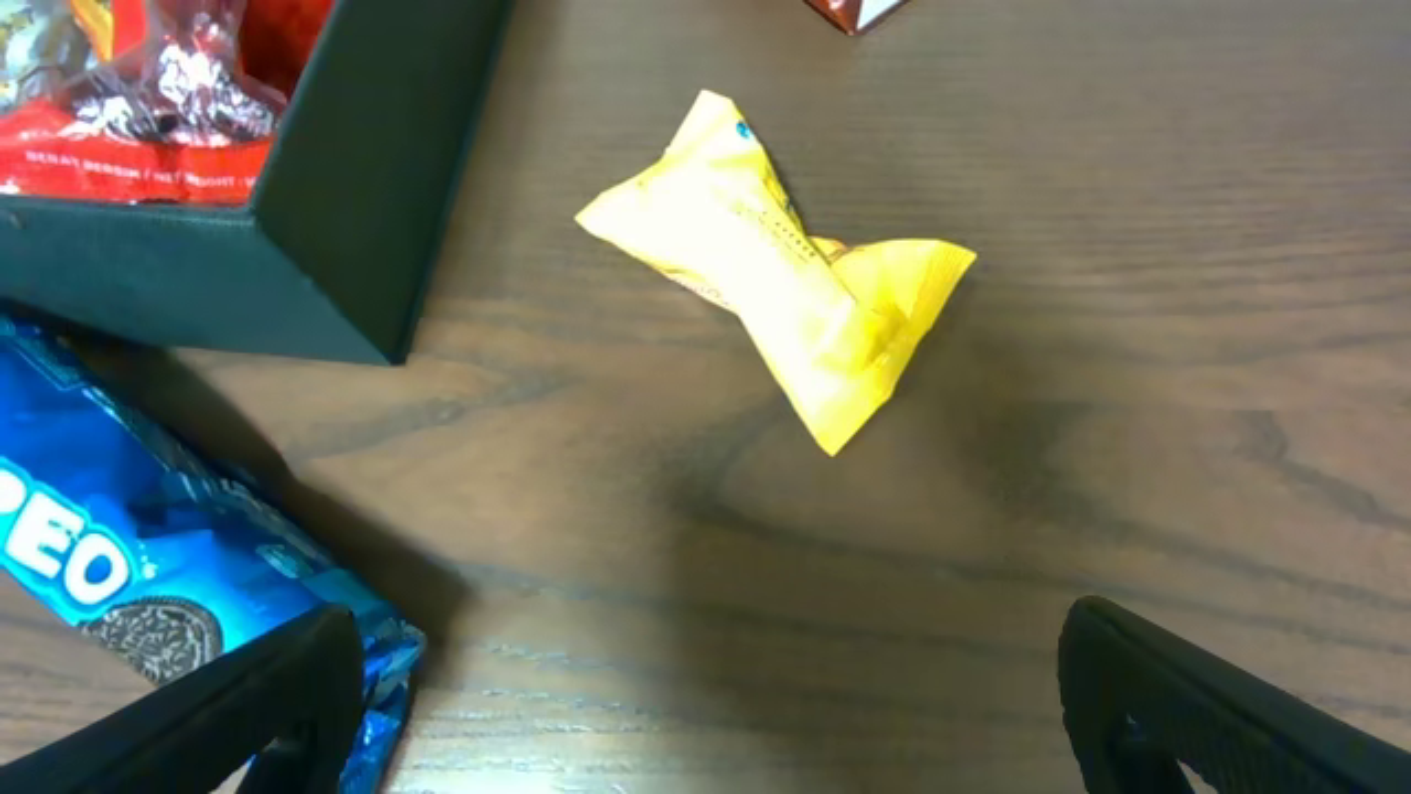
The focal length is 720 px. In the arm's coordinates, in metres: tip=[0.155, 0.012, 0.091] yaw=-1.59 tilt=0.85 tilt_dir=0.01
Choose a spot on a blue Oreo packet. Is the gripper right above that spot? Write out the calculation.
Blue Oreo packet: at (148, 550)
Going straight down, the gripper lands at: (709, 685)
Gap right in the picture ~ -0.130 m
Gap up in the picture ~ 0.027 m
Picture right, in the arm's axes = (cos(yaw), sin(yaw)) = (cos(-1.59), sin(-1.59)) = (-0.019, -1.000)
Picture up, in the arm's axes = (-sin(yaw), cos(yaw)) = (1.000, -0.019)
Move = gap right * picture right + gap up * picture up = -0.130 * (-0.019, -1.000) + 0.027 * (1.000, -0.019) = (0.029, 0.129) m
New position = tip + move = (0.155, 0.012) + (0.029, 0.129) = (0.184, 0.141) m
Distance to move = sqrt(0.029**2 + 0.129**2) = 0.132 m
Lined up (within 0.02 m)? 0.132 >= 0.02, so no
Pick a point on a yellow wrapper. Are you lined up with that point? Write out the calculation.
Yellow wrapper: at (834, 305)
Going straight down, the gripper lands at: (709, 685)
Gap right in the picture ~ 0.033 m
Gap up in the picture ~ 0.091 m
Picture right, in the arm's axes = (cos(yaw), sin(yaw)) = (cos(-1.59), sin(-1.59)) = (-0.019, -1.000)
Picture up, in the arm's axes = (-sin(yaw), cos(yaw)) = (1.000, -0.019)
Move = gap right * picture right + gap up * picture up = 0.033 * (-0.019, -1.000) + 0.091 * (1.000, -0.019) = (0.090, -0.035) m
New position = tip + move = (0.155, 0.012) + (0.090, -0.035) = (0.245, -0.023) m
Distance to move = sqrt(0.090**2 + (-0.035)**2) = 0.097 m
Lined up (within 0.02 m)? 0.097 >= 0.02, so no
